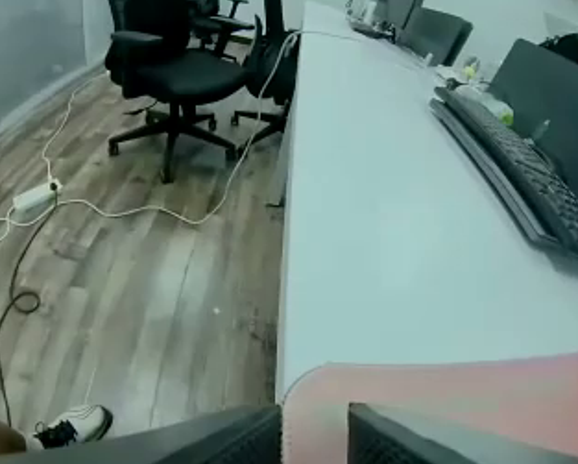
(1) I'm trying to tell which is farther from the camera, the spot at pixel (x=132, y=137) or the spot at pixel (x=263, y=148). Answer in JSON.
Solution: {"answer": "spot at pixel (x=263, y=148)"}
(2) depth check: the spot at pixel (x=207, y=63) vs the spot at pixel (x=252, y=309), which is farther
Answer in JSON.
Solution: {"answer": "spot at pixel (x=207, y=63)"}
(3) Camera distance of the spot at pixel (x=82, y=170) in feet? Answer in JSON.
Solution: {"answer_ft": 4.1}
